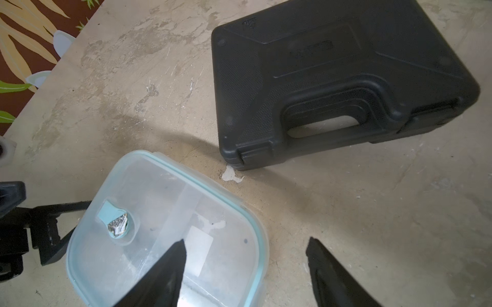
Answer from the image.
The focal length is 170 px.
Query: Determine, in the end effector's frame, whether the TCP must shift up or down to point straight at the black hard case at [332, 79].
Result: It's up in the gripper's frame.
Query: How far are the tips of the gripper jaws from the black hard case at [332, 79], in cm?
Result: 16.6 cm, roughly.
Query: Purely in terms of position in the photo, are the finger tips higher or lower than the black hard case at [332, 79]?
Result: In the photo, the finger tips appear lower than the black hard case at [332, 79].
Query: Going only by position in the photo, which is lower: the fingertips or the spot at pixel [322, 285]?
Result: In the photo, the spot at pixel [322, 285] appears lower than the fingertips.
